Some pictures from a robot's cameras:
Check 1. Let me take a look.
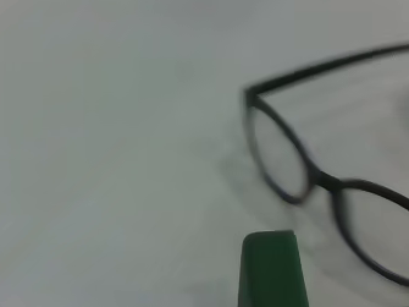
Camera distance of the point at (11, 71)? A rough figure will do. 52 cm or so.
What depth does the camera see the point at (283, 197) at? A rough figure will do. It's about 40 cm away.
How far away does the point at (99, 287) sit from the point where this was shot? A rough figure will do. 37 cm.
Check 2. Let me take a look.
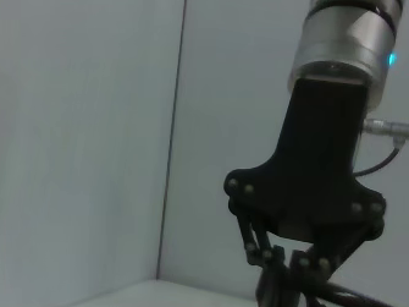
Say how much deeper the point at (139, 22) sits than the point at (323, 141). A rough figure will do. That's about 44 cm.
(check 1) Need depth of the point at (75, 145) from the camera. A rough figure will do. The point at (75, 145) sits about 46 cm away.
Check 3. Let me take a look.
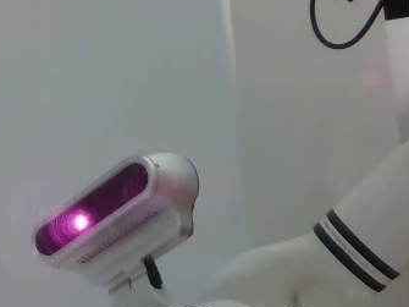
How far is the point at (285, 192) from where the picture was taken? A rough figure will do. The point at (285, 192) sits about 184 cm away.
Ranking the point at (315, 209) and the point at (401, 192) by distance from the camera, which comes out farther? Probably the point at (315, 209).
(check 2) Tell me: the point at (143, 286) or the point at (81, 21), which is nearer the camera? The point at (81, 21) is in front.
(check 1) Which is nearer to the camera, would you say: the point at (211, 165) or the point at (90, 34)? That would be the point at (211, 165).
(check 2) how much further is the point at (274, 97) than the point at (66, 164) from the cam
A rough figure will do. Close to 18 cm.
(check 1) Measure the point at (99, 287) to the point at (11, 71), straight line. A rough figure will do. Straight line: 21 cm.
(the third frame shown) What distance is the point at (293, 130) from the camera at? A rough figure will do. Close to 186 cm.
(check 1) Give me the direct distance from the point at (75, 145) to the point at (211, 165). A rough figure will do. Around 9 cm, point to point.
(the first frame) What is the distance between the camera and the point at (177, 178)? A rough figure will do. 43 cm.
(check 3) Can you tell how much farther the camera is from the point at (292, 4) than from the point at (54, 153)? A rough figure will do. by 107 cm
